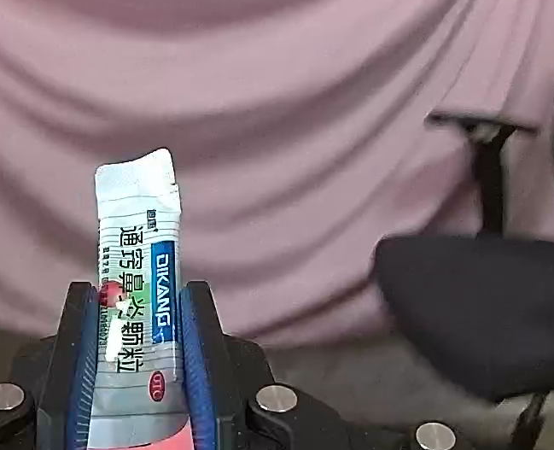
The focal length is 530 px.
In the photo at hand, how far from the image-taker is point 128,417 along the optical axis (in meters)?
0.100

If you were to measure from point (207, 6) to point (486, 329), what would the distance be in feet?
2.574

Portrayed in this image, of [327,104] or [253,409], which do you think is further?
[327,104]

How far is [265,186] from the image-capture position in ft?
3.327

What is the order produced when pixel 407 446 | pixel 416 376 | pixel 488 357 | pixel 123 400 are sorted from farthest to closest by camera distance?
pixel 416 376 → pixel 488 357 → pixel 123 400 → pixel 407 446

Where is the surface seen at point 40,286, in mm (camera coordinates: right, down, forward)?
(-495, 140, 1035)

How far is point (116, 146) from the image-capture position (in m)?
0.994

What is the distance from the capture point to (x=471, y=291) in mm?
613

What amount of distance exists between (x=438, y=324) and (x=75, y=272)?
2.537ft

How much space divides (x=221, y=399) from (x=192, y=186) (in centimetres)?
95.3

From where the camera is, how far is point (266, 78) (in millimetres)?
975

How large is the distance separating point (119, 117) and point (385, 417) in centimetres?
89.0

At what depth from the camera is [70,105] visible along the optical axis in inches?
38.20

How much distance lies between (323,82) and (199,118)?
0.249 m

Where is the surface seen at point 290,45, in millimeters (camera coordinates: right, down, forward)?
(36, -339, 971)

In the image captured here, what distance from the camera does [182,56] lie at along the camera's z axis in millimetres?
980

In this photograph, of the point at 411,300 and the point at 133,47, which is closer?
the point at 411,300

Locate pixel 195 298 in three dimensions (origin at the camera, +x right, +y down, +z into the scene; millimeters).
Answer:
(-17, 16, 112)

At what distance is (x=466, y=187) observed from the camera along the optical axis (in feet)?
3.181

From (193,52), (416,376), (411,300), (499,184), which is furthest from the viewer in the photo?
(416,376)

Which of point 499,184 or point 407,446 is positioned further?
point 499,184

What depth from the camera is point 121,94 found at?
97.4 cm
